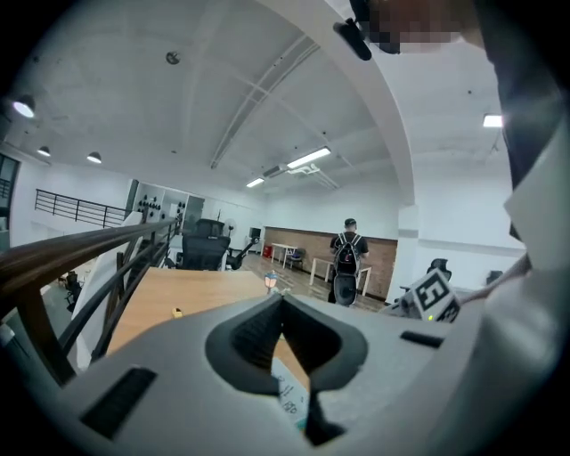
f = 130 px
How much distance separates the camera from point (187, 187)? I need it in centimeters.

432.4 centimeters.

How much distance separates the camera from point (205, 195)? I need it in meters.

4.700 meters.

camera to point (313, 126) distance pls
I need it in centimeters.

209.3 centimeters.

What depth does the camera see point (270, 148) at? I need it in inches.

131.4 inches.

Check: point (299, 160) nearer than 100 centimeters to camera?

No.

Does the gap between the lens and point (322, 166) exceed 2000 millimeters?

Yes.

